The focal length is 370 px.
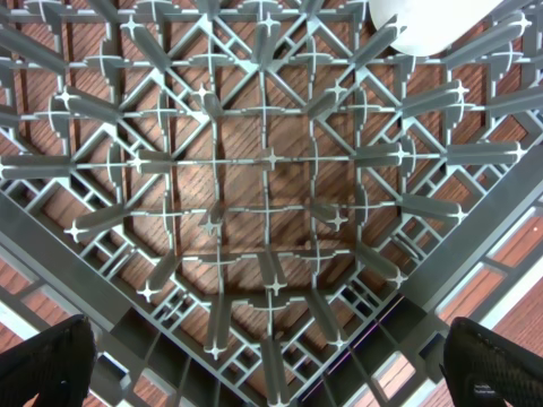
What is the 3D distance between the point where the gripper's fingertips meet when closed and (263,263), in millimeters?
163

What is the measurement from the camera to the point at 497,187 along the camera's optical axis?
292 millimetres

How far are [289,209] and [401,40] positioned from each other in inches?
5.65

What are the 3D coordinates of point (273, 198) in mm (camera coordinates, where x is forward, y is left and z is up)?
(297, -1, 4)

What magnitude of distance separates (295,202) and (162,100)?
130mm

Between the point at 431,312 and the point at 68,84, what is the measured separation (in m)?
0.313

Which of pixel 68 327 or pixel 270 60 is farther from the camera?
pixel 270 60

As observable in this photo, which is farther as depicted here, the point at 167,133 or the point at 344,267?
the point at 344,267

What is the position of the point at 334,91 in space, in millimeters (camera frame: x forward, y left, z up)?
(213, -36, 65)

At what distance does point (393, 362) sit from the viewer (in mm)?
257

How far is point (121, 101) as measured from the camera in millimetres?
278

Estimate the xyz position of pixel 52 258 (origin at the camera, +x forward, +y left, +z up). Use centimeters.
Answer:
(25.5, 15.4, -3.9)

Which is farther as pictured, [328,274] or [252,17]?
[328,274]

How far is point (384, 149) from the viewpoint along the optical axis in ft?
0.806

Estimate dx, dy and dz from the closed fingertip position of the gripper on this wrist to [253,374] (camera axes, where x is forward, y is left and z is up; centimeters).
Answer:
(21.0, 1.4, -10.8)

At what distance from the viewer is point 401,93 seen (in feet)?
0.939

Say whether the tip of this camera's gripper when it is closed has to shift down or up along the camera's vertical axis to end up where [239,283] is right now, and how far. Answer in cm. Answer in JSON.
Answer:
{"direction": "down", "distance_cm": 3.1}

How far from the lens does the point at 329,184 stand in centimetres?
30.0

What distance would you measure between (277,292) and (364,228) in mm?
88

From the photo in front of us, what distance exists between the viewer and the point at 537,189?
0.847 ft

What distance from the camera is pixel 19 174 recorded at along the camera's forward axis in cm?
20.8

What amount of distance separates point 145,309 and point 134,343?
3.6 cm

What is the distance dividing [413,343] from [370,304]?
2.22 inches

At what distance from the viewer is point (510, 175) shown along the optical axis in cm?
28.9

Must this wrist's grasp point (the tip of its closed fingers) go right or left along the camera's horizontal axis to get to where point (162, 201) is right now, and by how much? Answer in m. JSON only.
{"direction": "left", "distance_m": 0.085}
